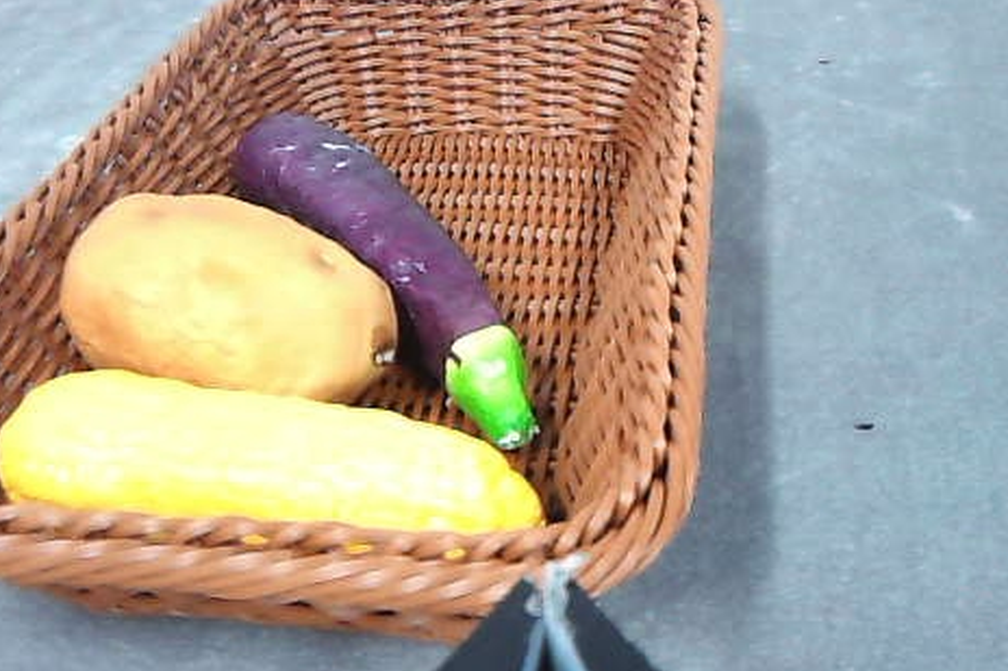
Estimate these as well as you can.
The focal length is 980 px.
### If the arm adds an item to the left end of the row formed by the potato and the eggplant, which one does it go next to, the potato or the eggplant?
The potato.

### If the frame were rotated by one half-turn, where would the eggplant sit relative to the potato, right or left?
Left.

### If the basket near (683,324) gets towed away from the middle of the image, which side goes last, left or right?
Left.

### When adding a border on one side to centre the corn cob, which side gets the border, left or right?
Left.

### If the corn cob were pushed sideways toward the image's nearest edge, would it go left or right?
Left.

